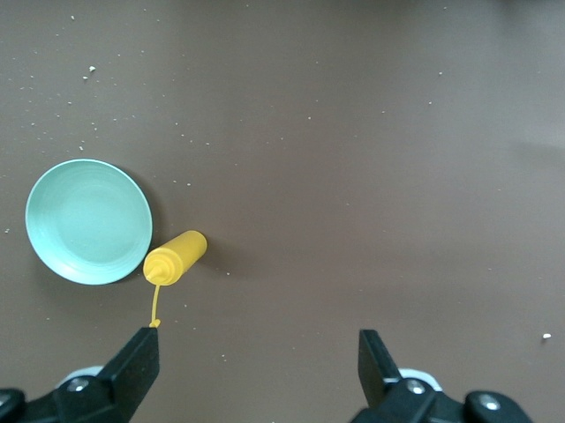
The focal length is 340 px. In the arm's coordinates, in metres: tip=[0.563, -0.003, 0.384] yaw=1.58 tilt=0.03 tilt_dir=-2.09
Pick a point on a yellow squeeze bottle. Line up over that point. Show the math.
Yellow squeeze bottle: pixel (169, 260)
Where the gripper would land: (281, 225)
Error right in the picture ~ -0.130 m
Error up in the picture ~ -0.020 m
Picture right, in the arm's axes = (cos(yaw), sin(yaw)) = (cos(1.58), sin(1.58)) = (-0.009, 1.000)
Picture up, in the arm's axes = (-sin(yaw), cos(yaw)) = (-1.000, -0.009)
Move = error right * picture right + error up * picture up = -0.130 * (-0.009, 1.000) + (-0.020) * (-1.000, -0.009) = (0.021, -0.130) m
Goal = tip + move = (0.563, -0.003) + (0.021, -0.130) = (0.584, -0.133) m
Length of the move = sqrt(0.021**2 + (-0.130)**2) = 0.132 m
Lined up before the move (within 0.02 m)? 0.132 >= 0.02, so no
